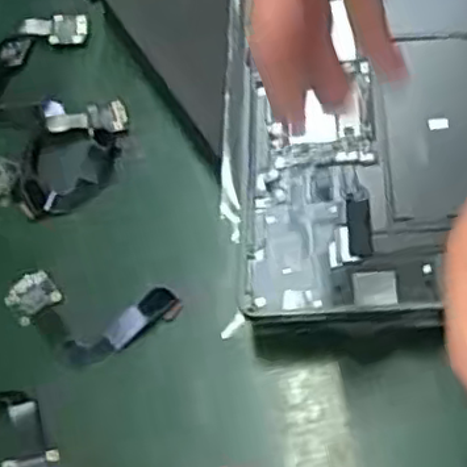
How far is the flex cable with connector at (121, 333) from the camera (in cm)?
34.2
